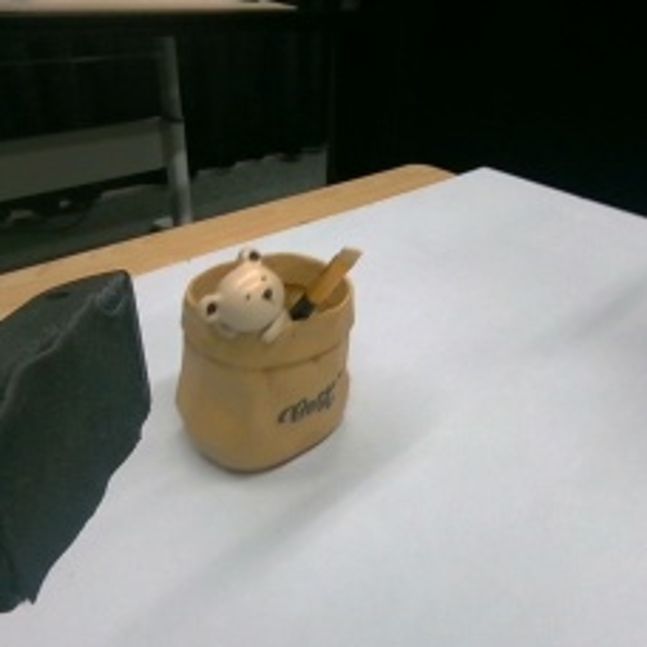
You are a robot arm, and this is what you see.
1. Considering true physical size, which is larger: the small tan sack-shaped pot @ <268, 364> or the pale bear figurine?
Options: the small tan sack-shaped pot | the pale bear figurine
the small tan sack-shaped pot
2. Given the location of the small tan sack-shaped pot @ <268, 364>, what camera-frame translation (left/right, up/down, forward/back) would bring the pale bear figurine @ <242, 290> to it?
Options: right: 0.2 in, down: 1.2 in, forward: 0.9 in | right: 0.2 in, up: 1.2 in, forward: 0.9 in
right: 0.2 in, down: 1.2 in, forward: 0.9 in
